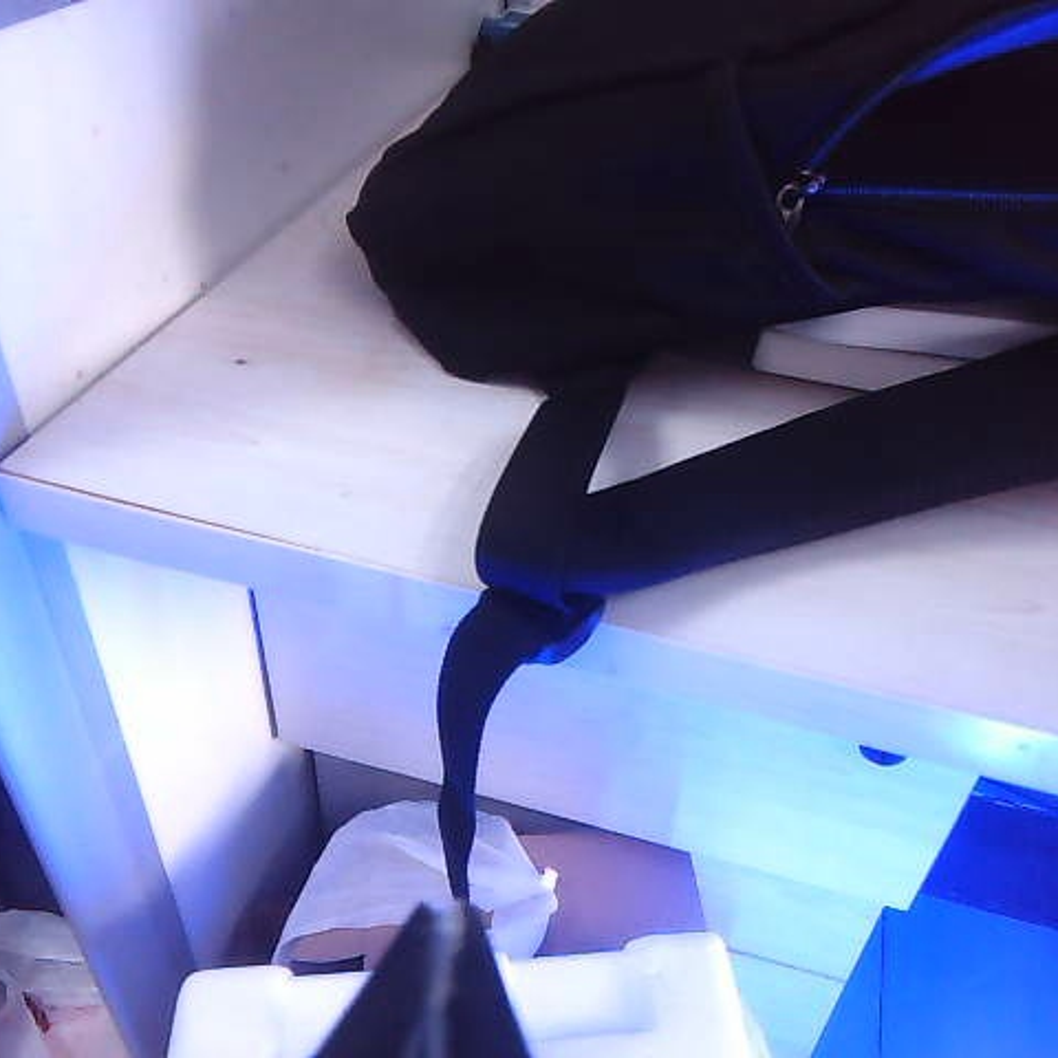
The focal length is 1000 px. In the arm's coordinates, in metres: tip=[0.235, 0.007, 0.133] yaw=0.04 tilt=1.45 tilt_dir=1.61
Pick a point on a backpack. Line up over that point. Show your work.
Backpack: pixel (649, 177)
Where the gripper would land: below the picture
Gap right in the picture: about 0.039 m
Gap up in the picture: about 0.279 m
Picture right, in the arm's axes = (cos(yaw), sin(yaw)) = (cos(0.04), sin(0.04)) = (0.999, 0.040)
Picture up, in the arm's axes = (-sin(yaw), cos(yaw)) = (-0.040, 0.999)
Move = gap right * picture right + gap up * picture up = 0.039 * (0.999, 0.040) + 0.279 * (-0.040, 0.999) = (0.028, 0.280) m
Target = tip + move = (0.235, 0.007) + (0.028, 0.280) = (0.263, 0.287) m
Length of the move = sqrt(0.028^2 + 0.280^2) = 0.281 m
Lined up already (within 0.02 m)? 0.281 >= 0.02, so no
